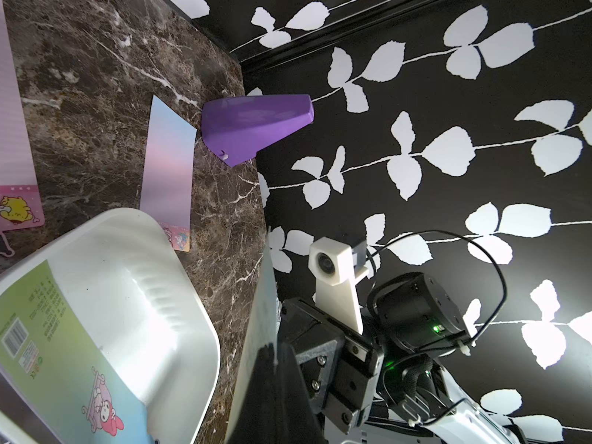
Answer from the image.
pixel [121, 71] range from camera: 29.0 cm
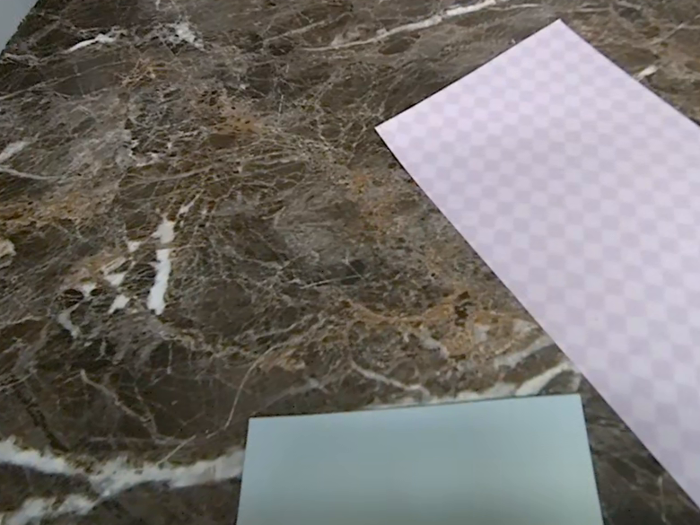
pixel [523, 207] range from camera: 20.5 cm
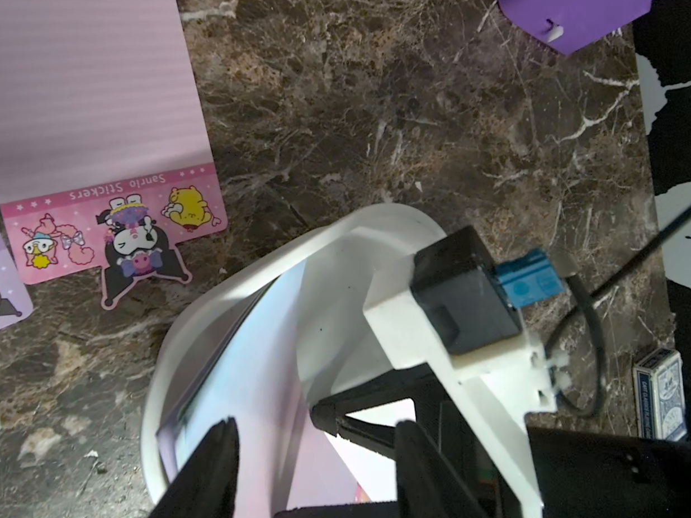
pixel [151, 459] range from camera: 14.4 cm
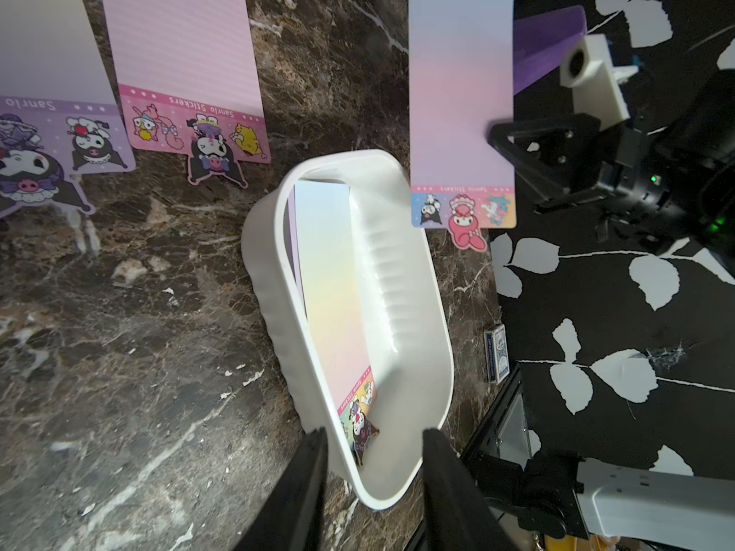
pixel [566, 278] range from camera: 63.0 cm
